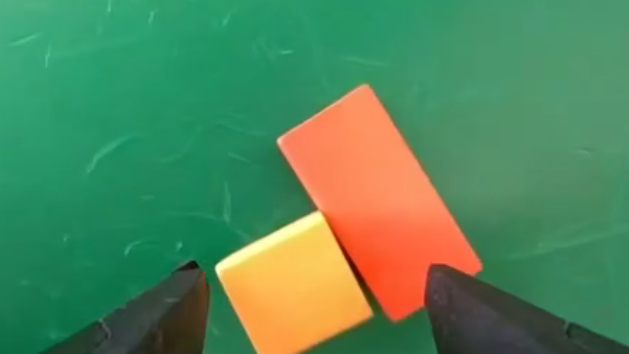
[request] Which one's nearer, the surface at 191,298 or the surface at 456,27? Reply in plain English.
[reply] From the camera's viewpoint, the closer of the surface at 191,298 and the surface at 456,27 is the surface at 191,298.
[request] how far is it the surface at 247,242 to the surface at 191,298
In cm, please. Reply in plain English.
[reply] The direct distance between the surface at 247,242 and the surface at 191,298 works out to 9.2 cm.
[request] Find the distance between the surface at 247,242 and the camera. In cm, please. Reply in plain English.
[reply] Seen from the camera, the surface at 247,242 lies at a depth of 17.8 cm.
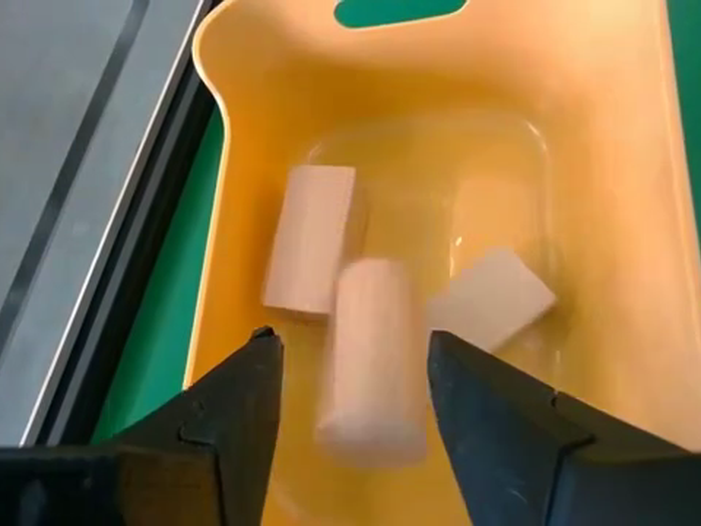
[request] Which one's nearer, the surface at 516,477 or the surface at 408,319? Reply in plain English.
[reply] From the camera's viewpoint, the closer of the surface at 516,477 and the surface at 408,319 is the surface at 516,477.
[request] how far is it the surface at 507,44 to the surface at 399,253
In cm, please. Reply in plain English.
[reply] The direct distance between the surface at 507,44 and the surface at 399,253 works out to 9.4 cm.
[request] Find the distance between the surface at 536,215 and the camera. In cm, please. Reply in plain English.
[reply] Seen from the camera, the surface at 536,215 lies at a depth of 20.4 cm.
